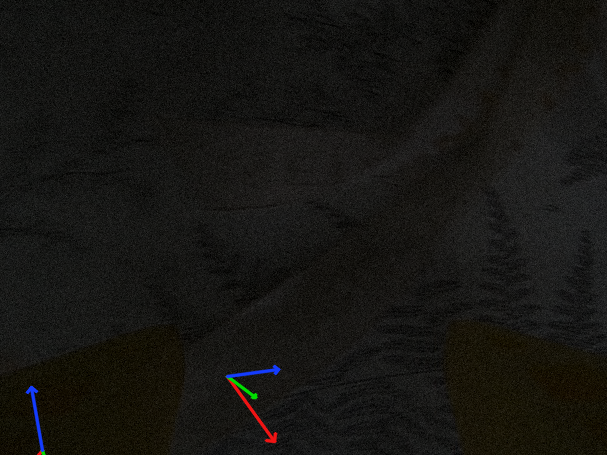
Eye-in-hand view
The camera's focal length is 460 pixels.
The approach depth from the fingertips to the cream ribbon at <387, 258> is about 2.6 centimetres.
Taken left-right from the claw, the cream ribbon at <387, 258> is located 1.9 centimetres right.
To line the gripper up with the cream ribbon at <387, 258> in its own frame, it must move 0.4 centimetres up.
